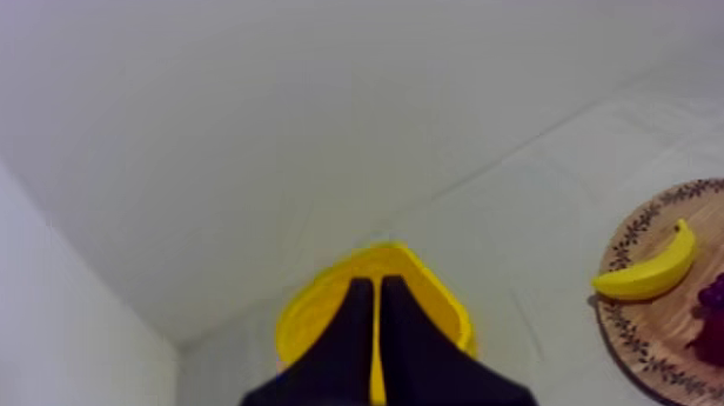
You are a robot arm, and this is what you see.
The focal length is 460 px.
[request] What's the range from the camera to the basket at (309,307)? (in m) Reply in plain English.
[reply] From the lens, the basket at (309,307) is about 0.557m away.
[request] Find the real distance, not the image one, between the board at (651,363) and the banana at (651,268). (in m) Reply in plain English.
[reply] Measured point to point, the board at (651,363) and the banana at (651,268) are 0.106m apart.
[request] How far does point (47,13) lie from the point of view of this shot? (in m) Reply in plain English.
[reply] The depth of point (47,13) is 0.494m.
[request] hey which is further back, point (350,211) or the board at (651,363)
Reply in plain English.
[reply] For point (350,211) versus the board at (651,363), the deeper object is point (350,211).
